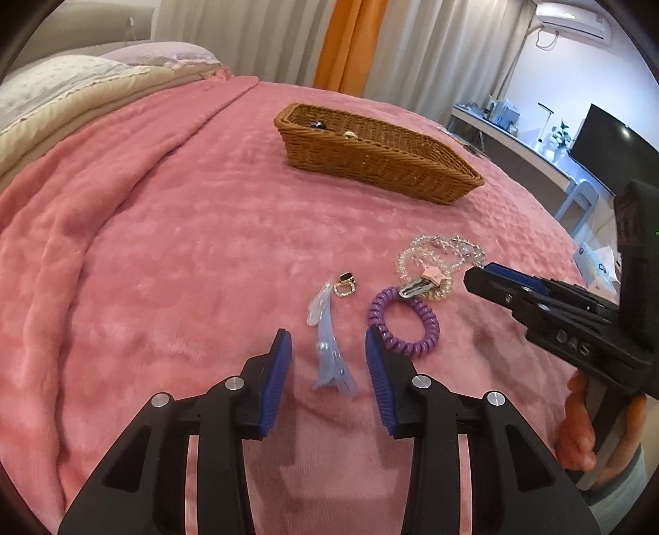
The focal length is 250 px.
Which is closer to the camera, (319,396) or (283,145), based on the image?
(319,396)

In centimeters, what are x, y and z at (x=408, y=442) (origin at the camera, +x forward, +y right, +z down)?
(10.7, 4.1, 8.9)

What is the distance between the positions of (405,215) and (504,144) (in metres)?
1.76

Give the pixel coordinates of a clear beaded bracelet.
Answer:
(424,268)

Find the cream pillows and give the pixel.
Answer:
(62,91)

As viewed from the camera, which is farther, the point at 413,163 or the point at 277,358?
the point at 413,163

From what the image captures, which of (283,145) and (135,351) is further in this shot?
(283,145)

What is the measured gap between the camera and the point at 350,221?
0.24 meters

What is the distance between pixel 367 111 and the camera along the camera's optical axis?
2.691 ft

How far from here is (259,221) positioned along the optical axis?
207 millimetres

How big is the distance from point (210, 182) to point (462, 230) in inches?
11.86

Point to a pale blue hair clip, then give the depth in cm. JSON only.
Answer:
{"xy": [328, 342], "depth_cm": 14.1}

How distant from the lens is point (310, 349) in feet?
0.45

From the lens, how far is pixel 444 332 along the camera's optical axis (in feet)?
0.55

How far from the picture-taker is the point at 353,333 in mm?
151

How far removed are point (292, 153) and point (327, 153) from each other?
4.5 cm

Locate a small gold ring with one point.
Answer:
[345, 286]

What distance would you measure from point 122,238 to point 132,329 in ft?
0.30

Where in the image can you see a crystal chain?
(466, 247)

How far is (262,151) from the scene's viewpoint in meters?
0.32

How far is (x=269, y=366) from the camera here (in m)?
0.08

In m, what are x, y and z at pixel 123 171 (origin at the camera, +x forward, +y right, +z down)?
(0.180, -0.212, -0.104)

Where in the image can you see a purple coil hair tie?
[406, 325]
